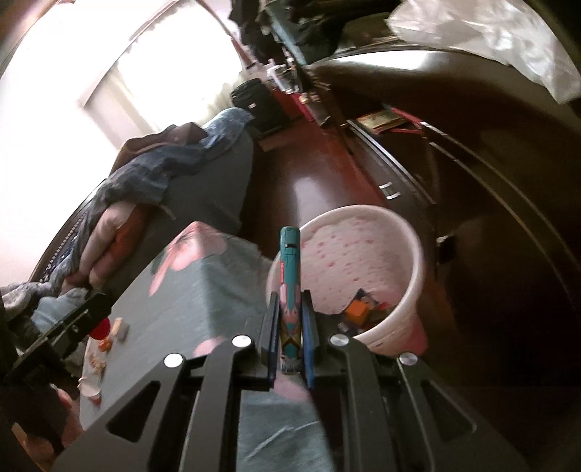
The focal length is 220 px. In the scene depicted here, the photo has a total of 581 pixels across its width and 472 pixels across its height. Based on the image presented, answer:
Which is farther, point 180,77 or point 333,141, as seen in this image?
point 180,77

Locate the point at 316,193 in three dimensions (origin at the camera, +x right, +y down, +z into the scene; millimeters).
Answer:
(146, -276, 1258)

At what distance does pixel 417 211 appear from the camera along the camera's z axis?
0.451 m

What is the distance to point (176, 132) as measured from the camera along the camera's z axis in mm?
833

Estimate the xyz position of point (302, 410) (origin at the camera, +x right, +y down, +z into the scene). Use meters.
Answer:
(0.011, 0.169, 0.176)

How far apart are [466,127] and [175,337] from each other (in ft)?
1.274

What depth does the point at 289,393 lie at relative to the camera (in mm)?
194

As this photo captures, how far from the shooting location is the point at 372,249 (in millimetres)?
391

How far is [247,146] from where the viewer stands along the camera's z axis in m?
1.632

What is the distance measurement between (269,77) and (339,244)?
2690mm

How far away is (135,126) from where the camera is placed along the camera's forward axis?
2408 mm

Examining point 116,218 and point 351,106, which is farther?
point 351,106

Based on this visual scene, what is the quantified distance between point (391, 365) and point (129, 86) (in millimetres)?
3786

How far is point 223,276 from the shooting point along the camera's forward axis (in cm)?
33.8

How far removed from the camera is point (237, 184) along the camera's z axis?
4.080 ft

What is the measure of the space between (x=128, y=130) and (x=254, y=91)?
2080 millimetres

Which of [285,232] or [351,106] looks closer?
[285,232]

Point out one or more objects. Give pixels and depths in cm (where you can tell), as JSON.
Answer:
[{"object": "lighter", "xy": [291, 291], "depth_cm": 10.7}, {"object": "bin", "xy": [407, 254]}]
